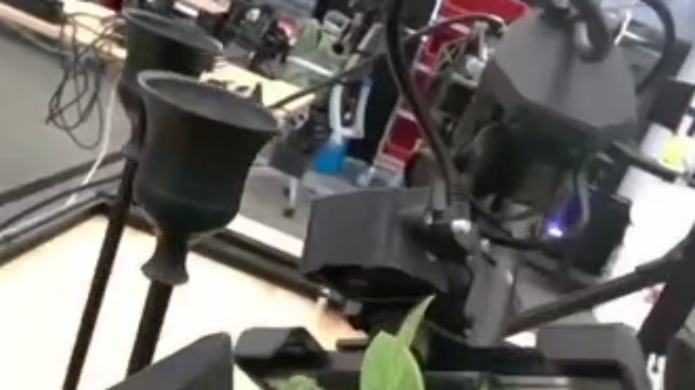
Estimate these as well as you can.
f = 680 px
Find the distance between the spot at (225, 246) and the camera. Report lengths in centimeters. 92
please estimate depth for the spot at (542, 317)
Report lengths in centimeters. 84
Next: depth of the spot at (1, 137) minus depth of the spot at (420, 315). Report lengths in centimeters. 314
I want to know how far the spot at (225, 246) is from the spot at (313, 294). Report lengths in centimeters. 14
